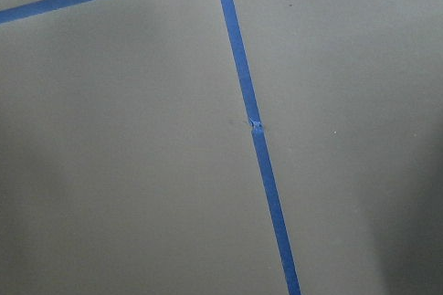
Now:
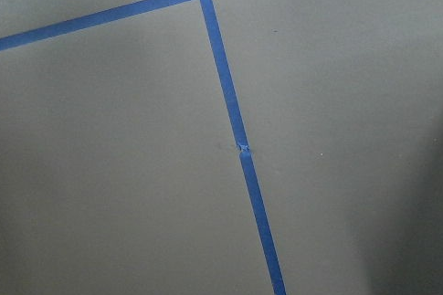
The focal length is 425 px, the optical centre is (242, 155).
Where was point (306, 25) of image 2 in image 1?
out of view
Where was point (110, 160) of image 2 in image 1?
[120, 134]
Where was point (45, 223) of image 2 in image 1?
[53, 197]
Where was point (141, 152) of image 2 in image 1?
[151, 128]
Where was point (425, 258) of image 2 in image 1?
[437, 240]
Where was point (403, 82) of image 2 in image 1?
[420, 60]
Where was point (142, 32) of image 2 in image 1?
[154, 4]
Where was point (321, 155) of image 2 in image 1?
[335, 133]
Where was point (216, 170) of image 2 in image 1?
[228, 146]
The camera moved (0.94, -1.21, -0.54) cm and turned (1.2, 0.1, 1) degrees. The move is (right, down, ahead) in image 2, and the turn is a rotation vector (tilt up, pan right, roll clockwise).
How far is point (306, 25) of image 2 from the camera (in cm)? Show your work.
Match in image 1: out of view, so can't triangulate
Estimated depth ~ 34.9 cm
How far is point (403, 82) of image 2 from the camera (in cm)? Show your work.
Match in image 1: (420, 60)
Lens distortion: small
With the camera's turn undone = (420, 60) rotated by (-1.2, -0.1, -1) degrees = (417, 66)
Shift in y = 66 - 82 = -16 px
Pixels from centre = 66 - 155 = -89 px
Depth = (focal length * move down - pixels from centre * move ahead) / shift = (425 * (-1.21) - (-89) * (-0.54)) / (-16) = (-514.25 - 48.06) / (-16) = -562.31 / (-16) = 35.1 cm
